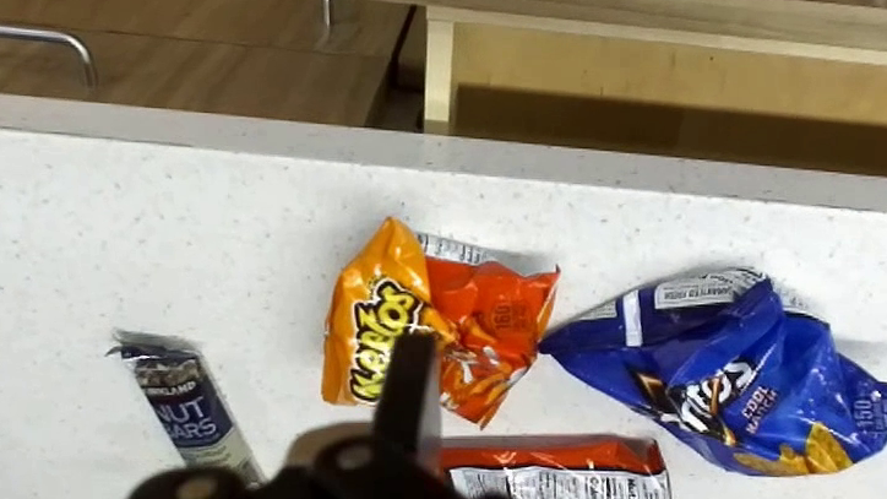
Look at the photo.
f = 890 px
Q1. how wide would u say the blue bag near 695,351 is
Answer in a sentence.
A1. A grasp on the blue bag near 695,351 requires a jaw opening of about 8.1 cm.

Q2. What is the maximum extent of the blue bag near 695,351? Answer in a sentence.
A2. From one end to the other, the blue bag near 695,351 is roughly 13.4 cm.

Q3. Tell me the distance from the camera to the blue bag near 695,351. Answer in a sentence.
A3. The distance from the camera to the blue bag near 695,351 is 40.2 cm.

